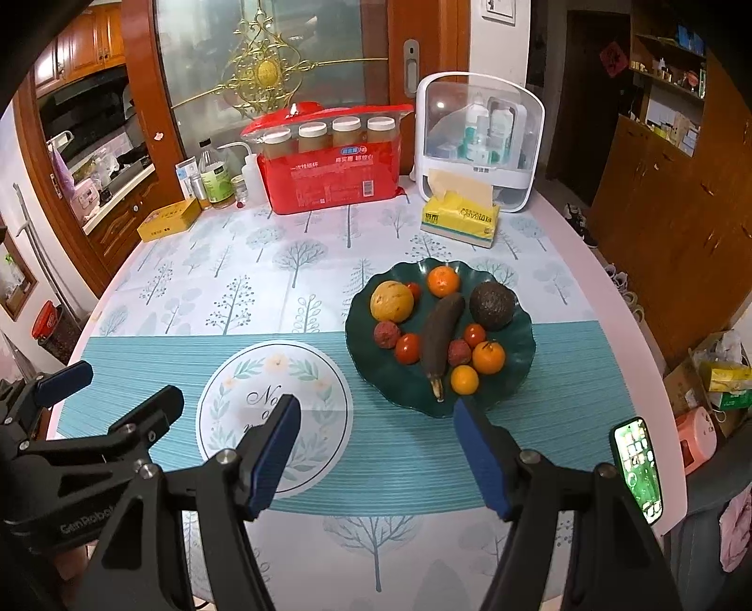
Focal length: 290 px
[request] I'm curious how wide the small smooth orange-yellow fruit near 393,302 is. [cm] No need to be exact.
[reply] The small smooth orange-yellow fruit near 393,302 has a width of 5 centimetres.
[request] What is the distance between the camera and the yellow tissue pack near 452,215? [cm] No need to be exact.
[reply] Along the camera's viewing axis, the yellow tissue pack near 452,215 is 46 centimetres out.
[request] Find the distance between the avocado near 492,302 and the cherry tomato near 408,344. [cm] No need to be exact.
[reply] The 3D distance between the avocado near 492,302 and the cherry tomato near 408,344 comes to 11 centimetres.
